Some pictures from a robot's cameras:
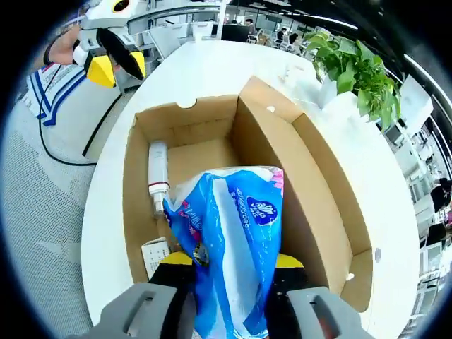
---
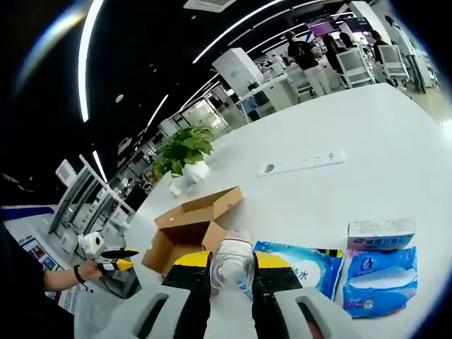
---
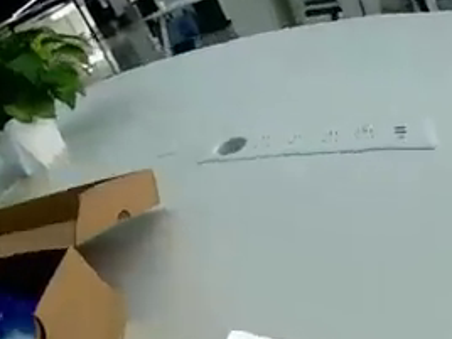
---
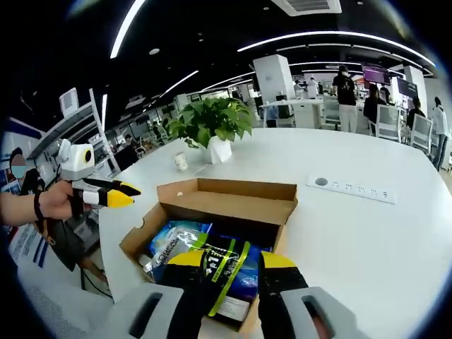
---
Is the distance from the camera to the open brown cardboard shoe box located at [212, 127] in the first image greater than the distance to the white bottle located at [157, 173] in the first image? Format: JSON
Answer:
{"estimate": true}
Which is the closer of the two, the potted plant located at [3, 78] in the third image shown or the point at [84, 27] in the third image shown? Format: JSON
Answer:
{"estimate": "potted plant located at [3, 78] in the third image shown"}
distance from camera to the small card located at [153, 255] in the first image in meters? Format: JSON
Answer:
{"estimate_m": 0.108}
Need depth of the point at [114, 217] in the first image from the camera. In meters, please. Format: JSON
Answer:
{"estimate_m": 0.173}
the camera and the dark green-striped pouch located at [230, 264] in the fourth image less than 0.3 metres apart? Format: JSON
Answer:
{"estimate": true}
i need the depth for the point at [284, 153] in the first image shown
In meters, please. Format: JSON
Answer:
{"estimate_m": 0.165}
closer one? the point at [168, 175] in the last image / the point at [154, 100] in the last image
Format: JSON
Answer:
{"estimate": "point at [168, 175] in the last image"}
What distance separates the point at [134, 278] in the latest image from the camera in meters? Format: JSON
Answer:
{"estimate_m": 0.244}
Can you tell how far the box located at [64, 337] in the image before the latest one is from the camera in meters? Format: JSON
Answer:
{"estimate_m": 0.195}
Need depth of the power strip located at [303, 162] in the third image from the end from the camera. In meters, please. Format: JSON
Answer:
{"estimate_m": 0.410}
